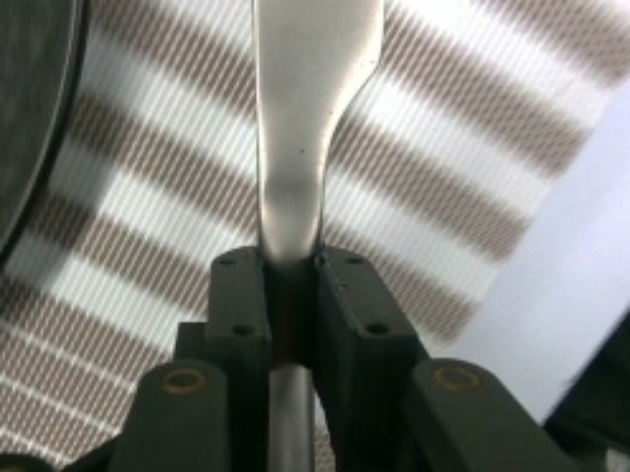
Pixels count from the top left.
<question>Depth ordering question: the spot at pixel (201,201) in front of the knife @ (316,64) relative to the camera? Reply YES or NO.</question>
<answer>NO</answer>
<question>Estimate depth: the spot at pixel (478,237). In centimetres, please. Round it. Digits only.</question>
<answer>14</answer>
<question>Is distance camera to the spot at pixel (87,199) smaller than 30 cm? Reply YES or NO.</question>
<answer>YES</answer>
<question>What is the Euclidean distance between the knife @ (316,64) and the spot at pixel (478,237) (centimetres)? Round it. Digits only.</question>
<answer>6</answer>
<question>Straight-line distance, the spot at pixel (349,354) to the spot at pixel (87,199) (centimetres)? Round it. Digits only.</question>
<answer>8</answer>
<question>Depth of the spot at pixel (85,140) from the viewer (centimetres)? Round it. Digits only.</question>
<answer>12</answer>
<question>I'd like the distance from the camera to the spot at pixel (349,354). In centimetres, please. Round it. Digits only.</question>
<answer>8</answer>
